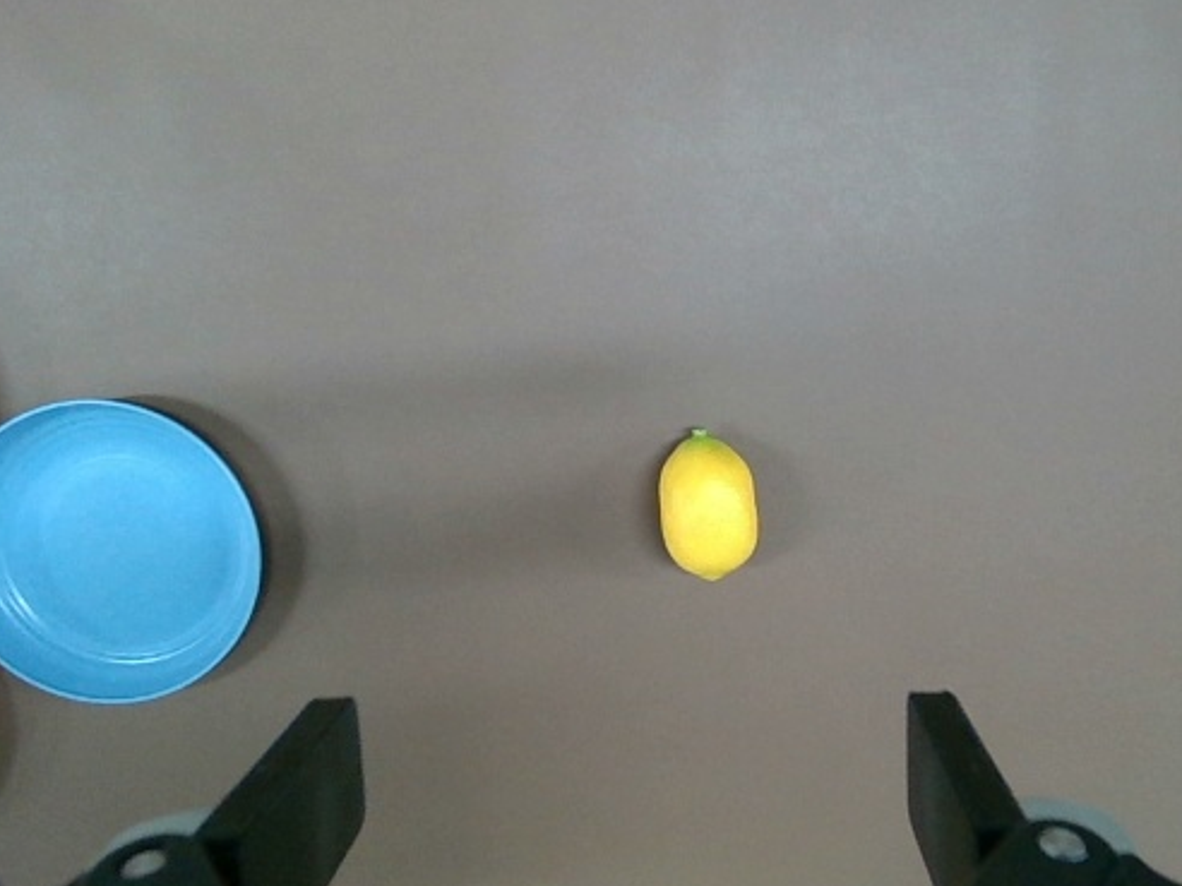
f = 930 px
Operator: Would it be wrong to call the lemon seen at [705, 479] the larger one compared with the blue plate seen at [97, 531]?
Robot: yes
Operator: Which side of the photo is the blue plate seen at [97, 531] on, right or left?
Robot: left
